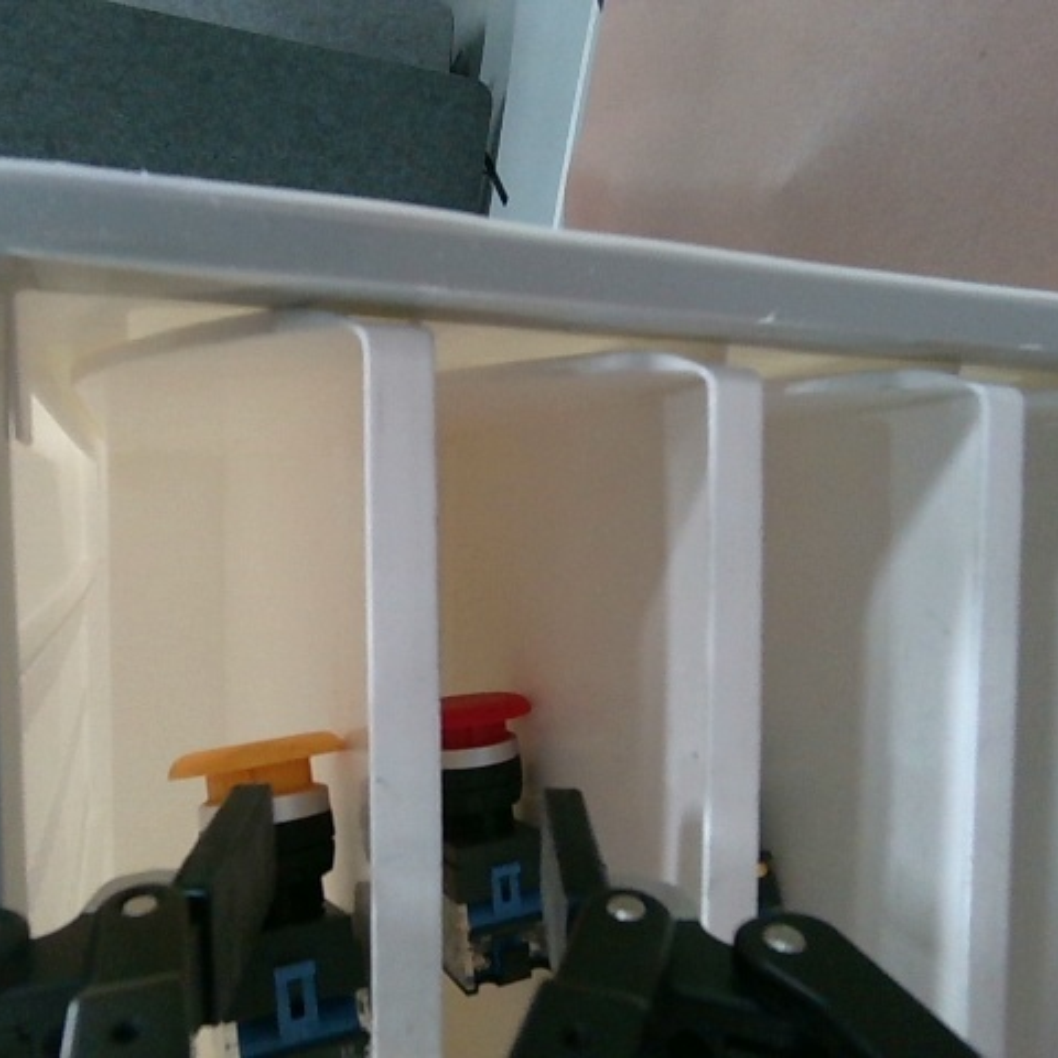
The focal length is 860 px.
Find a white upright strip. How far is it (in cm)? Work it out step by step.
Location: (404, 554)
Opposite edges: (366, 690), (439, 688)
Size in the image = sqrt((439 - 366)^2 + (690 - 688)^2) = 73 px
True size: about 1.2 cm
Depth = focal length * true size / size in the image = 860 * 1.2 / 73 = 14.1 cm
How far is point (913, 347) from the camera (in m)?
0.171
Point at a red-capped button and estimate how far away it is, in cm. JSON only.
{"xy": [486, 717], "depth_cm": 24.2}
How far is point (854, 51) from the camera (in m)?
0.337
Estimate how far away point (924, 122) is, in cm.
30.5
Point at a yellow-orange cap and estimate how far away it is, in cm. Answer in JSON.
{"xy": [256, 763], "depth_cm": 18.1}
